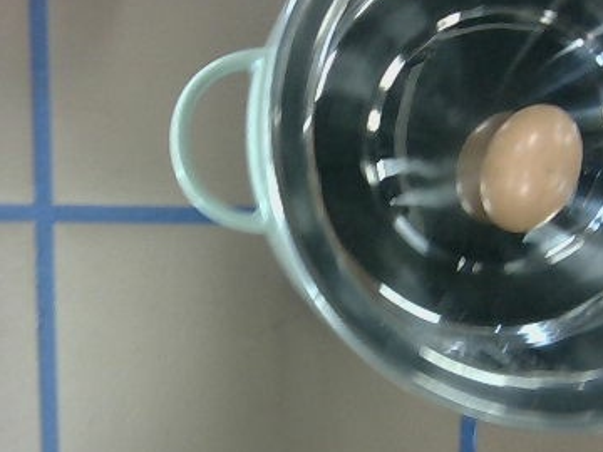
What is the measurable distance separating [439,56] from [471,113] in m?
0.034

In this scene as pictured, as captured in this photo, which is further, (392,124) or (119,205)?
(119,205)

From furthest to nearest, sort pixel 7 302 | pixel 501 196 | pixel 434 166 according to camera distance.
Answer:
pixel 7 302
pixel 434 166
pixel 501 196

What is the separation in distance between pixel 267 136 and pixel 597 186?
19.6 cm

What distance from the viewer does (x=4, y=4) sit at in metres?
0.424

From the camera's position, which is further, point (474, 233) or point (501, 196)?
point (474, 233)

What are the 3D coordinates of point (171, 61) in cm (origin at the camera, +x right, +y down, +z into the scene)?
(-7.2, -9.1, 43.3)

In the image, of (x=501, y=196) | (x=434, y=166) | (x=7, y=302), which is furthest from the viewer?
(x=7, y=302)

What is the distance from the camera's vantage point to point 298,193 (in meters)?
0.315

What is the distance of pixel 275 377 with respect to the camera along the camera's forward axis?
1.483 feet

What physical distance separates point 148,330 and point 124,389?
38 millimetres

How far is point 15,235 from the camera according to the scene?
1.426 ft

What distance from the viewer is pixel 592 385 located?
33.2 centimetres

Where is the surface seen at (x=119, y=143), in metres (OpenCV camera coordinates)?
(-0.102, -0.046, 0.434)

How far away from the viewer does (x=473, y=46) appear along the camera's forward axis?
0.404 m

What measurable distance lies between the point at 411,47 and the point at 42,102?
20.2 centimetres

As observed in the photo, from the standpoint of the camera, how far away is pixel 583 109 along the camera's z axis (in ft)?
1.353

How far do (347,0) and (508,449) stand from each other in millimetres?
289

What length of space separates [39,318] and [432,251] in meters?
0.226

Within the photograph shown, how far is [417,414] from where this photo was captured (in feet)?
1.509

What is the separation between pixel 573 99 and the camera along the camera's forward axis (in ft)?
1.352

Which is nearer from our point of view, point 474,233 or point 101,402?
point 474,233

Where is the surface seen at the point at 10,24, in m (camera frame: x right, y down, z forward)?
(-0.159, -0.110, 0.425)
